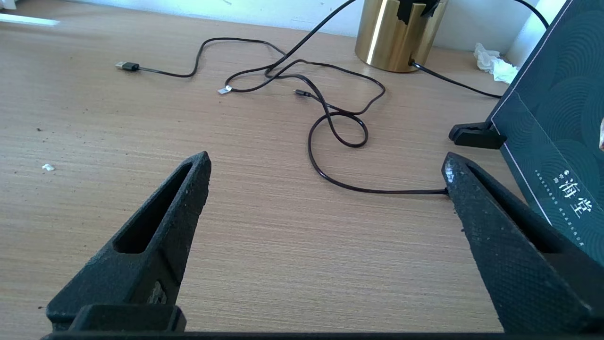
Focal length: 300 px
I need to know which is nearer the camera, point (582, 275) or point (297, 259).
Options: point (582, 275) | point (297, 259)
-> point (582, 275)
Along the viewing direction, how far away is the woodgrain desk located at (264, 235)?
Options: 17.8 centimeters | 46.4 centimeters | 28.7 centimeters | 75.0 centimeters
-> 28.7 centimeters
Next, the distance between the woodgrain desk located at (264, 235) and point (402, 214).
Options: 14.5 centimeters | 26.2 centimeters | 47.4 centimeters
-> 14.5 centimeters
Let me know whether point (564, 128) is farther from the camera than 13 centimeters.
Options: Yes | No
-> Yes
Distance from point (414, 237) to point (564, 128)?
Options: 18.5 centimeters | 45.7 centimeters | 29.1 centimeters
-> 18.5 centimeters
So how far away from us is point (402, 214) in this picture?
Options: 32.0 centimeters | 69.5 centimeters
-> 32.0 centimeters
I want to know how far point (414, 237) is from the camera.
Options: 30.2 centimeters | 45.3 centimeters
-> 30.2 centimeters
